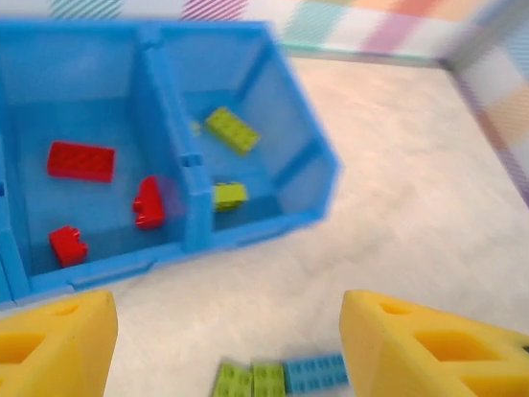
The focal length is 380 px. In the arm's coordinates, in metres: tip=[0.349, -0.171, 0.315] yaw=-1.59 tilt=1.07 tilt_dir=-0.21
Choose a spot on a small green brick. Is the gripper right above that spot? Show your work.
Small green brick: pixel (225, 126)
Spot straight below the gripper: (116, 383)
Offset right in the picture ≈ 0.089 m
Offset up in the picture ≈ 0.282 m
Picture right, in the arm's axes = (cos(yaw), sin(yaw)) = (cos(-1.59), sin(-1.59)) = (-0.019, -1.000)
Picture up, in the arm's axes = (-sin(yaw), cos(yaw)) = (1.000, -0.019)
Move = offset right × picture right + offset up × picture up = 0.089 × (-0.019, -1.000) + 0.282 × (1.000, -0.019) = (0.280, -0.094) m
Target = tip + move = (0.349, -0.171) + (0.280, -0.094) = (0.629, -0.265) m
Length of the move = √(0.280² + (-0.094)²) = 0.295 m
Lined up (within 0.02 m)? 0.295 ≥ 0.02, so no
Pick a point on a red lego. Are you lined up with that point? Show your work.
Red lego: pixel (74, 161)
Spot straight below the gripper: (116, 383)
Offset right in the picture ≈ -0.075 m
Offset up in the picture ≈ 0.197 m
Picture right, in the arm's axes = (cos(yaw), sin(yaw)) = (cos(-1.59), sin(-1.59)) = (-0.019, -1.000)
Picture up, in the arm's axes = (-sin(yaw), cos(yaw)) = (1.000, -0.019)
Move = offset right × picture right + offset up × picture up = -0.075 × (-0.019, -1.000) + 0.197 × (1.000, -0.019) = (0.198, 0.071) m
Target = tip + move = (0.349, -0.171) + (0.198, 0.071) = (0.547, -0.100) m
Length of the move = √(0.198² + 0.071²) = 0.210 m
Lined up (within 0.02 m)? 0.210 ≥ 0.02, so no
